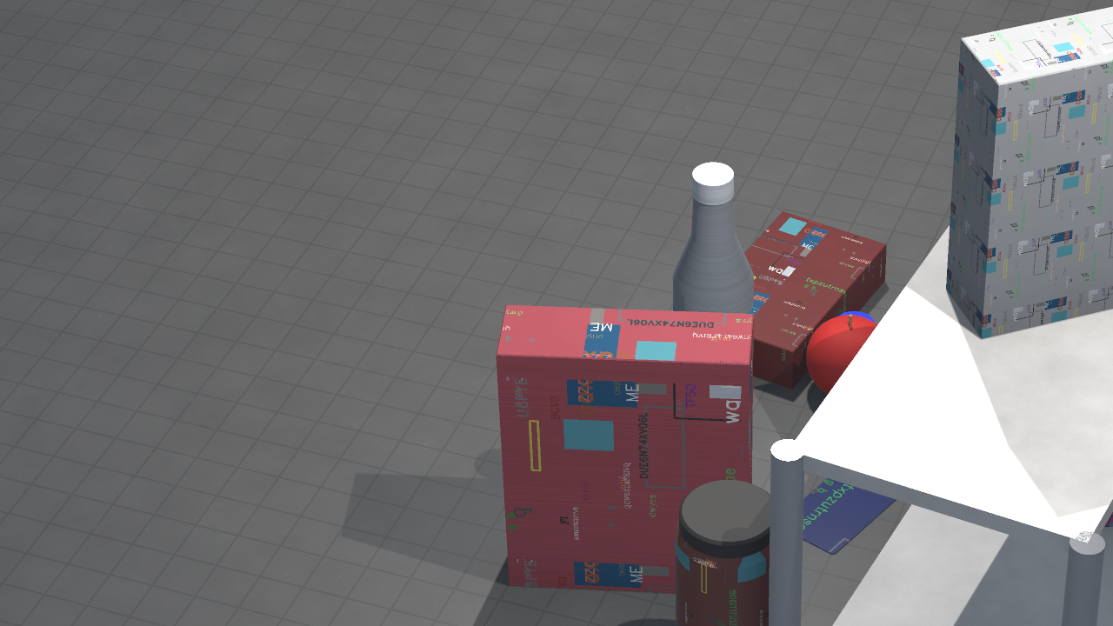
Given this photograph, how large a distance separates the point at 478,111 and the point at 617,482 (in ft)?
2.115

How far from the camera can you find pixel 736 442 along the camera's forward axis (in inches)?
80.97

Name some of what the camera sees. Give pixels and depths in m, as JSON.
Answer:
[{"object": "card", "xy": [839, 514], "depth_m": 2.210}, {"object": "jar", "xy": [723, 556], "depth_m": 1.969}]

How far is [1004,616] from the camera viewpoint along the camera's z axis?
2.101m

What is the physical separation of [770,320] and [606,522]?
0.296 m

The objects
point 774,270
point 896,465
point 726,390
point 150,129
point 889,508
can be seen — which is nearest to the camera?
point 896,465

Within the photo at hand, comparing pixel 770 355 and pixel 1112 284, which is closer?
pixel 1112 284

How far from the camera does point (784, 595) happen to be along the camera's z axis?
1.968 m

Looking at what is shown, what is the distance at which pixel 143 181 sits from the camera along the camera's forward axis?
8.474 ft

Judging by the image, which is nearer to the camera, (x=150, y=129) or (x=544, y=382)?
(x=544, y=382)

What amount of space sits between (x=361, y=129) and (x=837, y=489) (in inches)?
24.70

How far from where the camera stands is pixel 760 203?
2526 millimetres

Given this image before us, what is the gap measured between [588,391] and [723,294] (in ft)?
0.634

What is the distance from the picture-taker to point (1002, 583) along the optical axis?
212.8 cm

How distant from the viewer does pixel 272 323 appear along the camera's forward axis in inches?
95.15

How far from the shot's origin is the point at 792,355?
2.307 metres

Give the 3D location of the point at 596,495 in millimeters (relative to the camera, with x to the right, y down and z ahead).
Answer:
(28, 128, 2099)

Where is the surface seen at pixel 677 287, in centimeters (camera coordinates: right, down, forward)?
(9.0, -1.9, 220.8)
